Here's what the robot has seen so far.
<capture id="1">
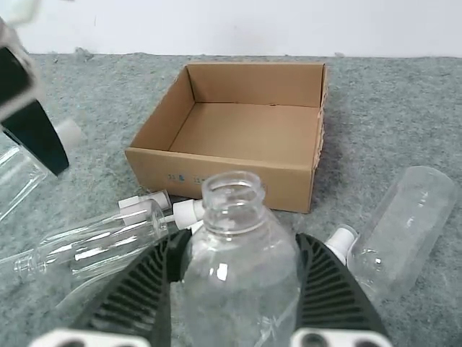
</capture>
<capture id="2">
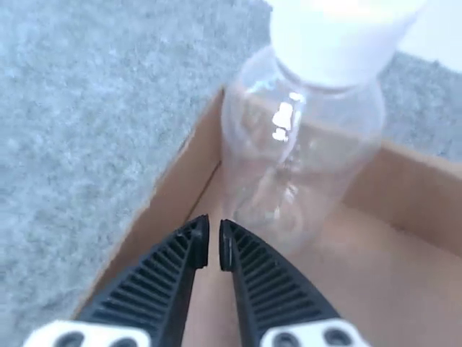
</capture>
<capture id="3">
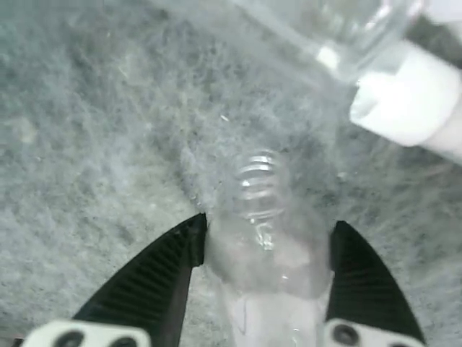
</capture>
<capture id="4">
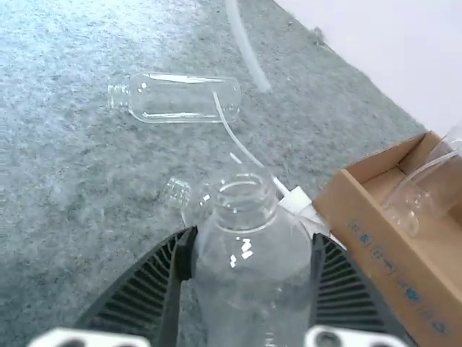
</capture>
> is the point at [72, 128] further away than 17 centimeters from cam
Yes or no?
Yes.
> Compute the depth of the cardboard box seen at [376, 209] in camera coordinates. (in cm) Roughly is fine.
21 centimeters.
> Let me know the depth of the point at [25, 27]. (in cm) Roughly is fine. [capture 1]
55 centimeters.
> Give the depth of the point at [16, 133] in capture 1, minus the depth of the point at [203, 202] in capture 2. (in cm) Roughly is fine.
3 centimeters.
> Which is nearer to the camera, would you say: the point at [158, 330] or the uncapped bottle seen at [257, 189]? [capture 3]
The point at [158, 330].
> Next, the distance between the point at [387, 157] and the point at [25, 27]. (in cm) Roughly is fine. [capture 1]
60 centimeters.
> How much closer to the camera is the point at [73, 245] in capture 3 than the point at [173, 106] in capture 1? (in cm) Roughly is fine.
20 centimeters.
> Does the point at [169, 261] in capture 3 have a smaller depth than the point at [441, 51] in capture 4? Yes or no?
Yes.
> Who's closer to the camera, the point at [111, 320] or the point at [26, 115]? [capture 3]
The point at [111, 320].
